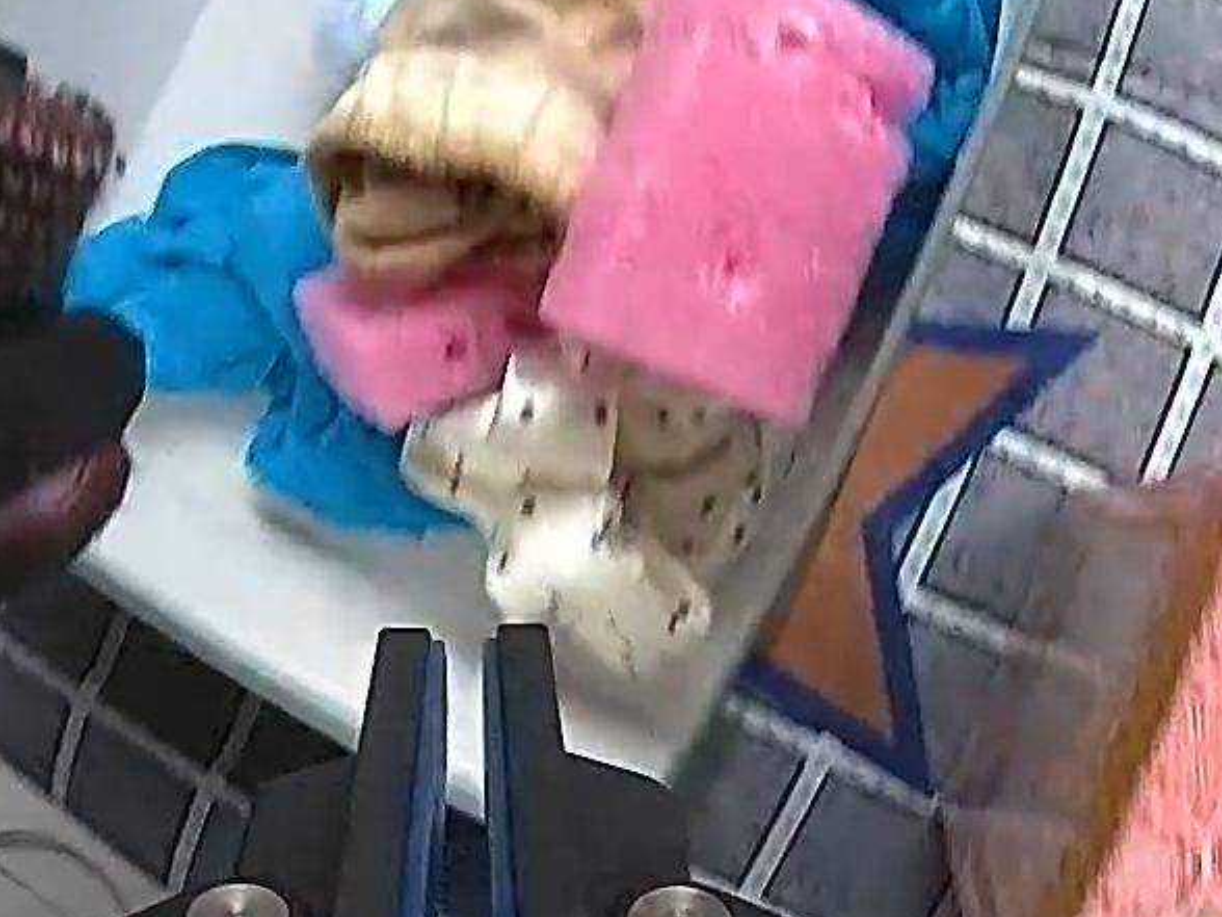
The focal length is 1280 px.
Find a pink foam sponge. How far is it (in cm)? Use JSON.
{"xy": [718, 250], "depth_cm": 19.8}
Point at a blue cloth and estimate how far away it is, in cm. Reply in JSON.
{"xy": [208, 269], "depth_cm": 29.8}
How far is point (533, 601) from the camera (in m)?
0.23
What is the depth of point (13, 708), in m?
0.32
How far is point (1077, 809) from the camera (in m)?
0.14
